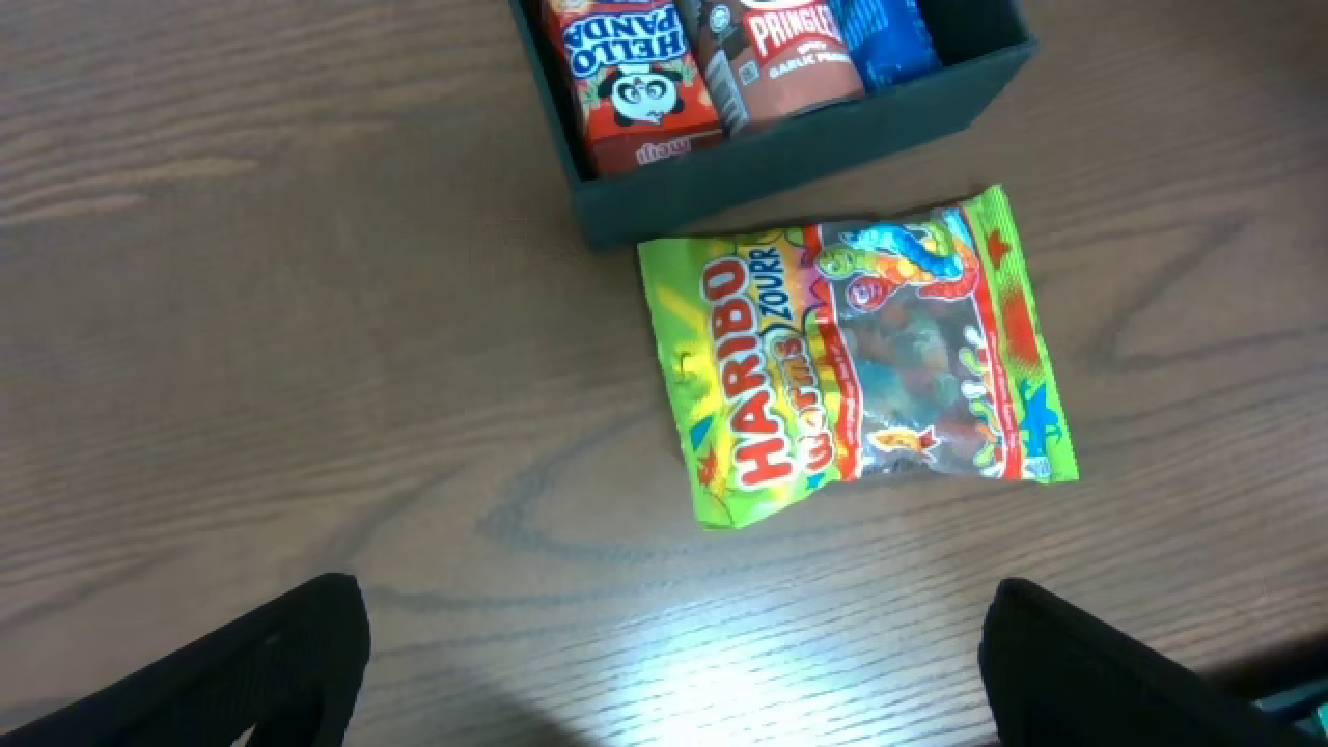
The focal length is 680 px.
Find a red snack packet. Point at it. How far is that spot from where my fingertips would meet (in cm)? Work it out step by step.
Where the fingertips would meet: at (663, 613), depth ≈ 9.5 cm
Red snack packet: at (619, 38), depth ≈ 30.1 cm
Ahead = object depth − fingertip depth = 30.1 − 9.5 = 20.6 cm
Right of the fingertips ≈ -2.2 cm
Down from the fingertips ≈ -18.5 cm
Total distance = √(ahead² + right² + down²) = √(20.6² + (-2.2)² + (-18.5)²) = 27.8 cm
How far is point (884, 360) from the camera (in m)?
0.30
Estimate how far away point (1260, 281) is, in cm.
33.6
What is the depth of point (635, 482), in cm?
32.8
